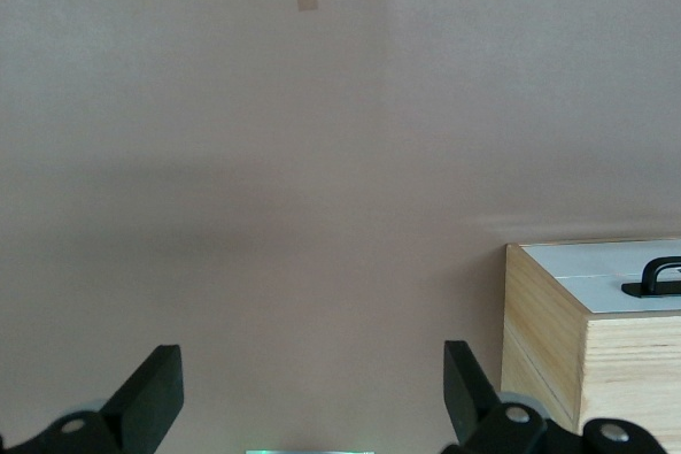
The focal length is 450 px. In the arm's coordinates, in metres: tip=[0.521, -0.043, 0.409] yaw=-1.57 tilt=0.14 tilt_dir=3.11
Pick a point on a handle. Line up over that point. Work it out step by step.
Handle: at (650, 287)
Where the gripper would land: (336, 158)
Gap right in the image ≈ 0.313 m
Gap up in the image ≈ -0.108 m
Image right, in the arm's axes = (cos(yaw), sin(yaw)) = (cos(-1.57), sin(-1.57)) = (0.001, -1.000)
Image up, in the arm's axes = (-sin(yaw), cos(yaw)) = (1.000, 0.001)
Move = gap right · image right + gap up · image up = 0.313 · (0.001, -1.000) + (-0.108) · (1.000, 0.001) = (-0.108, -0.313) m
New position = tip + move = (0.521, -0.043) + (-0.108, -0.313) = (0.413, -0.356) m
Distance to move = √((-0.108)² + (-0.313)²) = 0.331 m
Lined up before moving (within 0.02 m)? 0.331 ≥ 0.02, so no
